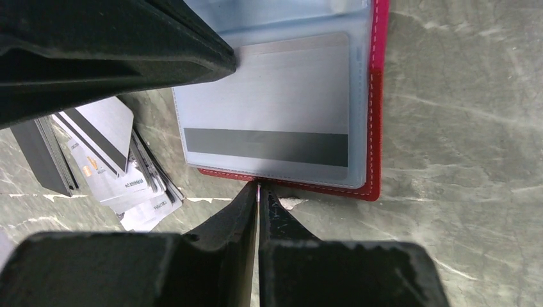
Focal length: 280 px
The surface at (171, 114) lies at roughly 0.162 m from the camera.
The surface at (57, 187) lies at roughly 0.263 m from the camera.
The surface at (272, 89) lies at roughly 0.113 m from the camera.
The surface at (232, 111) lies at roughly 0.126 m from the camera.
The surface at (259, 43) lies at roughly 0.110 m from the camera.
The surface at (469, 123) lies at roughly 0.096 m from the camera.
